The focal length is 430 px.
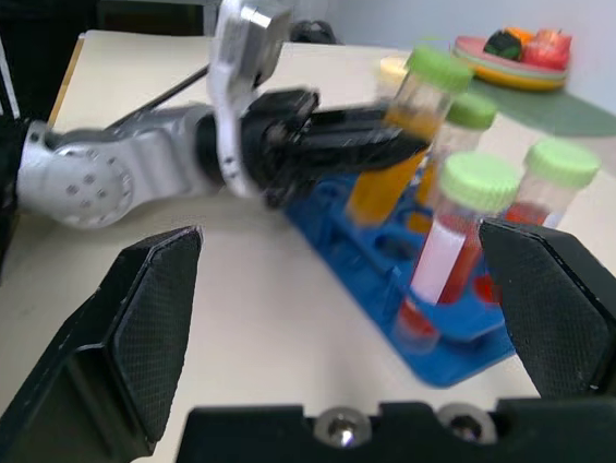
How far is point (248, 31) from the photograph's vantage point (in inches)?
8.23

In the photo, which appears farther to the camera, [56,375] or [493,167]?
[493,167]

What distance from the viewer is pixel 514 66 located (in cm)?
69.2

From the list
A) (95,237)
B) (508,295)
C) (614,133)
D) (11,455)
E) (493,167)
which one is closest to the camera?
(11,455)

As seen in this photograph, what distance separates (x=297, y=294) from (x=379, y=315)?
2.14 inches

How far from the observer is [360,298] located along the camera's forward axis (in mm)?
277

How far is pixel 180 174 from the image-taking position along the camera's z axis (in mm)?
276

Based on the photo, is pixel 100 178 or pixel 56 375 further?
pixel 100 178

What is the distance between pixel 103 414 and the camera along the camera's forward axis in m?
0.064

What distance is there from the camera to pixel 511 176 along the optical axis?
0.191 metres

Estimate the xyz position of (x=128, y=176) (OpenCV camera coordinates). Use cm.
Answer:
(-11.3, -3.5, 26.9)

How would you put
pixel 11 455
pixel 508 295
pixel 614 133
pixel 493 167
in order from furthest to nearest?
pixel 614 133
pixel 493 167
pixel 508 295
pixel 11 455

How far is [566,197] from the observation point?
0.219 m

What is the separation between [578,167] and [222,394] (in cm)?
20.9

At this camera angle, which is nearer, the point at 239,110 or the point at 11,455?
the point at 11,455

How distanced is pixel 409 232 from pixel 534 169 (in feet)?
0.262

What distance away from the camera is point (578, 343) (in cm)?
6.8

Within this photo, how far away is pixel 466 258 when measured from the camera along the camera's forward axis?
8.21 inches

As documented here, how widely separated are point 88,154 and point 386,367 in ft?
0.705

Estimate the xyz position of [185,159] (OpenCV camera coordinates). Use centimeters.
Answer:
(-7.7, -4.5, 27.1)

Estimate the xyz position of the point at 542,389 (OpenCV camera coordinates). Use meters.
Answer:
(0.042, 0.028, 0.077)

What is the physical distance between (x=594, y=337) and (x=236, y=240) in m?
0.266

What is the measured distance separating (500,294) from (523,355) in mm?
14
